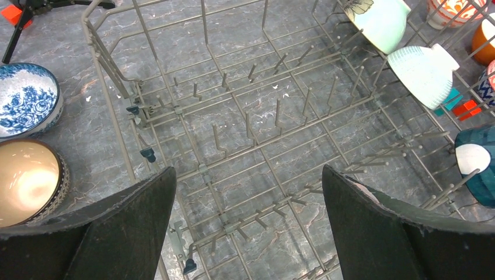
Tell me whether the tan bowl at [33, 170] is left or right of the end effector. left
Say how far the tool tip is from the dish rack at [284, 102]. Give it in cm. 31.3 centimeters
How far ahead of the fingertips is the blue-white bowl at [31, 99], measured along the gripper's pointing direction, in cm? 21.8 centimeters
Before grasping the blue-white bowl at [31, 99], does the gripper need to go left? Yes or no? yes
In the approach direction, what's the distance between the fingertips and the tan bowl at [33, 170], in cm? 11.0 centimeters
